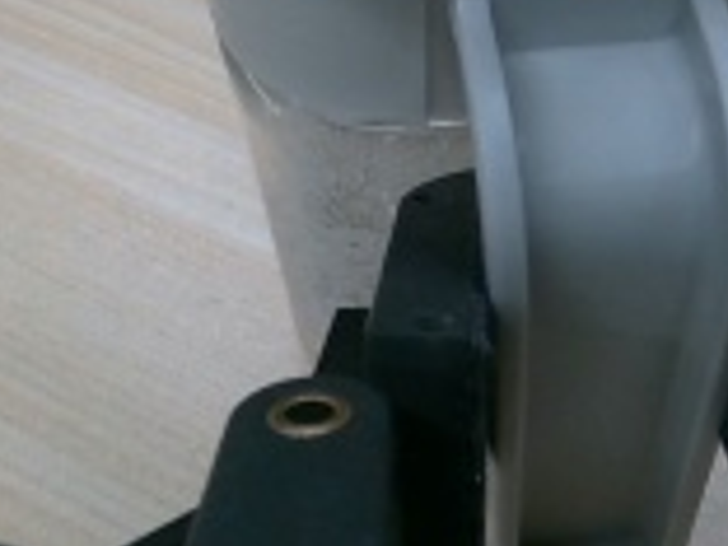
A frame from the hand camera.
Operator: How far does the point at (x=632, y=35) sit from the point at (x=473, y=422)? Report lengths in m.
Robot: 0.034
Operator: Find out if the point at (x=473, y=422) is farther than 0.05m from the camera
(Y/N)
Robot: Y.
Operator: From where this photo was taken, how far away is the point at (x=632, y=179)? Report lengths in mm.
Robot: 79
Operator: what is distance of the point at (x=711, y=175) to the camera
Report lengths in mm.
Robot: 78
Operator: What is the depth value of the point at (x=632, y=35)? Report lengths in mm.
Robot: 81
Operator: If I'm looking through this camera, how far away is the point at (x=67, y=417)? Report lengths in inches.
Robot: 6.6
